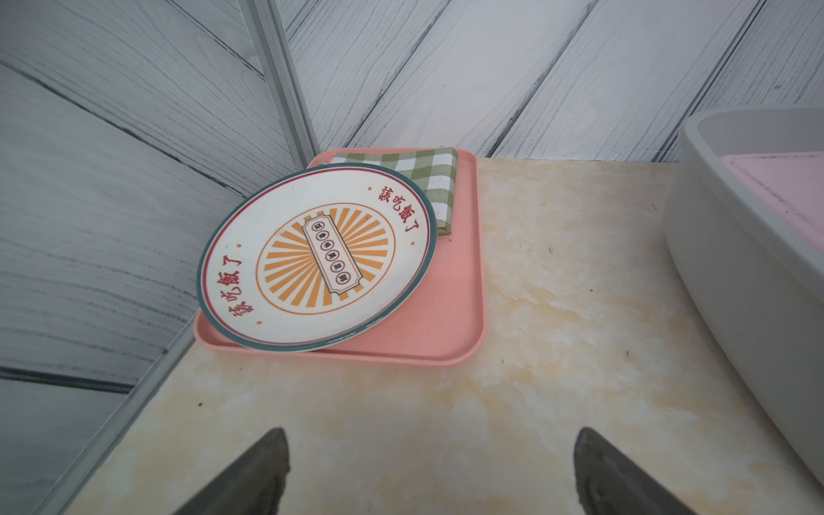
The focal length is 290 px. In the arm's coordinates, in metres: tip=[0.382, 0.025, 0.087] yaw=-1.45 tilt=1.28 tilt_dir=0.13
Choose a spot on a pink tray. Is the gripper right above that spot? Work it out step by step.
Pink tray: pixel (433, 331)
Spot straight below the gripper: (424, 492)
Gap right in the picture: about 0.007 m
Gap up in the picture: about 0.092 m
Picture right, in the arm's axes = (cos(yaw), sin(yaw)) = (cos(-1.45), sin(-1.45)) = (0.121, -0.993)
Picture up, in the arm's axes = (-sin(yaw), cos(yaw)) = (0.993, 0.121)
Move = gap right * picture right + gap up * picture up = 0.007 * (0.121, -0.993) + 0.092 * (0.993, 0.121) = (0.092, 0.004) m
New position = tip + move = (0.382, 0.025) + (0.092, 0.004) = (0.474, 0.029) m
Distance to move = sqrt(0.092^2 + 0.004^2) = 0.092 m
Lined up (within 0.02 m)? 0.092 >= 0.02, so no
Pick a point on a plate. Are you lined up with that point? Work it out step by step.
Plate: pixel (316, 258)
Spot straight below the gripper: (424, 492)
Gap right in the picture: about -0.095 m
Gap up in the picture: about 0.158 m
Picture right, in the arm's axes = (cos(yaw), sin(yaw)) = (cos(-1.45), sin(-1.45)) = (0.121, -0.993)
Picture up, in the arm's axes = (-sin(yaw), cos(yaw)) = (0.993, 0.121)
Move = gap right * picture right + gap up * picture up = -0.095 * (0.121, -0.993) + 0.158 * (0.993, 0.121) = (0.145, 0.113) m
New position = tip + move = (0.382, 0.025) + (0.145, 0.113) = (0.527, 0.138) m
Distance to move = sqrt(0.145^2 + 0.113^2) = 0.184 m
Lined up (within 0.02 m)? 0.184 >= 0.02, so no
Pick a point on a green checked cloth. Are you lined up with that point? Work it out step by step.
Green checked cloth: pixel (430, 167)
Spot straight below the gripper: (424, 492)
Gap right in the picture: about 0.011 m
Gap up in the picture: about 0.294 m
Picture right, in the arm's axes = (cos(yaw), sin(yaw)) = (cos(-1.45), sin(-1.45)) = (0.121, -0.993)
Picture up, in the arm's axes = (-sin(yaw), cos(yaw)) = (0.993, 0.121)
Move = gap right * picture right + gap up * picture up = 0.011 * (0.121, -0.993) + 0.294 * (0.993, 0.121) = (0.293, 0.025) m
New position = tip + move = (0.382, 0.025) + (0.293, 0.025) = (0.675, 0.050) m
Distance to move = sqrt(0.293^2 + 0.025^2) = 0.294 m
Lined up (within 0.02 m)? 0.294 >= 0.02, so no
